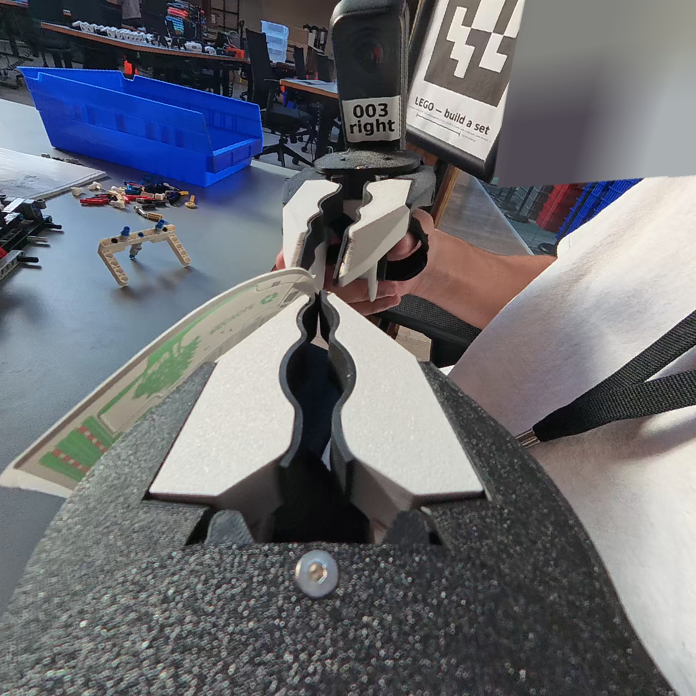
I'd like the distance from the camera to the point at [392, 361]. (Unit: cm) No need to be exact. Just the number.
Answer: 10
What distance separates the point at [329, 185] from the camera? (Unit: cm) No need to be exact. Just the number.
Answer: 21
how far away is the point at [392, 361] from the point at [329, 185]
(Unit: cm) No need to be exact. Just the number.
Answer: 15
Quick one: how much further out is the point at [453, 19] than the point at [61, 210]? (Unit: cm) No need to be exact. Just the number.
Answer: 14
Which one is more in the foreground, the point at [402, 77] or the point at [459, 533]?
Answer: point at [459, 533]
How far is the point at [29, 27] from me, looking through this camera? (Unit: cm) No need to be exact. Just the number.
Answer: 341
how far the point at [402, 77] from the point at [29, 27]
(Unit: cm) No need to be exact. Just the number.
Answer: 587
